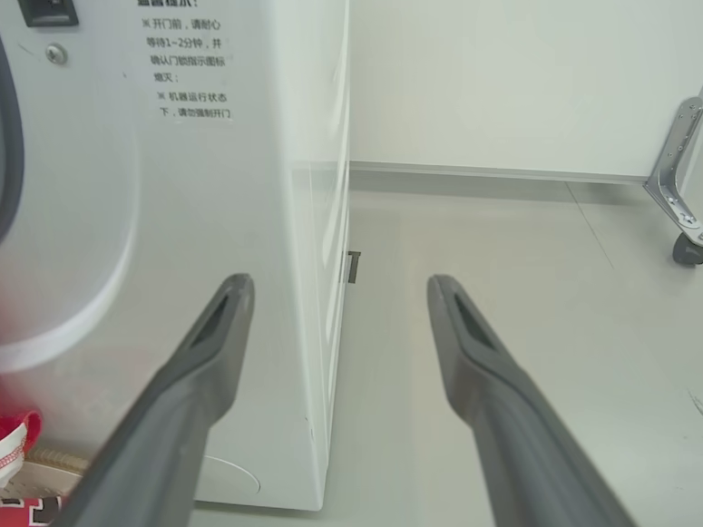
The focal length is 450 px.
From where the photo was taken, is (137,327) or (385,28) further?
(385,28)

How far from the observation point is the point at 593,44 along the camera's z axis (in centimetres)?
74.8

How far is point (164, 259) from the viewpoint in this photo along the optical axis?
0.759ft

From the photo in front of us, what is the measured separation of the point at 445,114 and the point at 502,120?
0.335ft

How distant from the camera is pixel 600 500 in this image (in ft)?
0.202

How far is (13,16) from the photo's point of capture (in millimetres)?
179

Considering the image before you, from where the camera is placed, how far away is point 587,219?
3.018 feet

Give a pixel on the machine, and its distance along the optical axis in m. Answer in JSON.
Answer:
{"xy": [150, 193], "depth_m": 0.207}

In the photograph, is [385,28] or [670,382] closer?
[670,382]

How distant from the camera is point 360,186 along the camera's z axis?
101.6 cm

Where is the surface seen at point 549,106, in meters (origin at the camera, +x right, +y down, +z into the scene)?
(0.346, -0.277, 0.811)

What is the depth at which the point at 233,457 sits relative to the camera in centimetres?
36.7

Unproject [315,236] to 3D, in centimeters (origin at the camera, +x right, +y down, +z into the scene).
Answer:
(-2.5, -1.8, 29.2)

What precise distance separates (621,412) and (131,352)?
1.890 ft

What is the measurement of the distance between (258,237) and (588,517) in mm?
186

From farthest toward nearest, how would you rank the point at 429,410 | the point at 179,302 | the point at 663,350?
the point at 663,350 → the point at 429,410 → the point at 179,302

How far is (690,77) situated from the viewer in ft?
2.535

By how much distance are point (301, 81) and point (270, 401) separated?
0.695 ft
